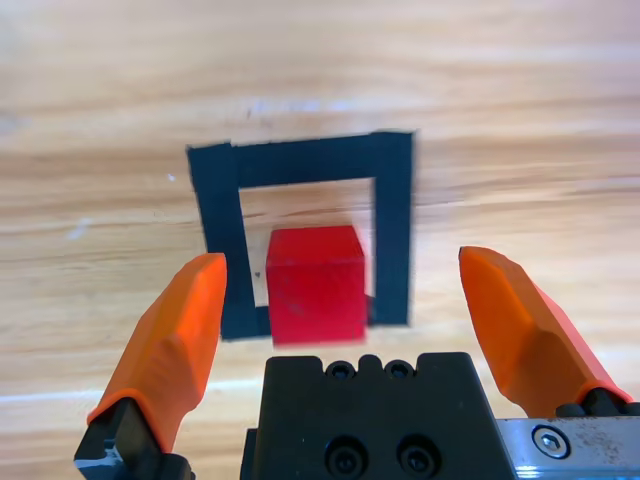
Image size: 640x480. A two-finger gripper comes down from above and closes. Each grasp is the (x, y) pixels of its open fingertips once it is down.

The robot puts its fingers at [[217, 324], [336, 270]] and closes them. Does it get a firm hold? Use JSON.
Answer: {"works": false, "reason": "finger_hits_object"}

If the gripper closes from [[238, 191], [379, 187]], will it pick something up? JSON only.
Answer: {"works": false, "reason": "misses"}

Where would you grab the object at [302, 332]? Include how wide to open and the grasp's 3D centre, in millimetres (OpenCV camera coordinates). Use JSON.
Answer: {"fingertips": [[249, 275], [378, 270]], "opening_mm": 61, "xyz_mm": [-2, 14, 187]}

